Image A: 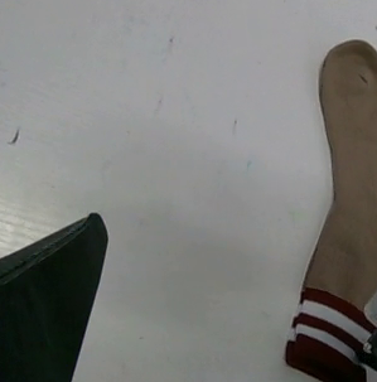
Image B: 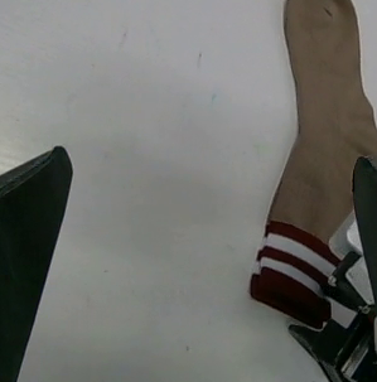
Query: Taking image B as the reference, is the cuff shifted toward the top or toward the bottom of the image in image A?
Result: Toward the bottom
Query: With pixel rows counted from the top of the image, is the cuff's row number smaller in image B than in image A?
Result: Yes
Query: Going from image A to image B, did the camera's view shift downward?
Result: Yes
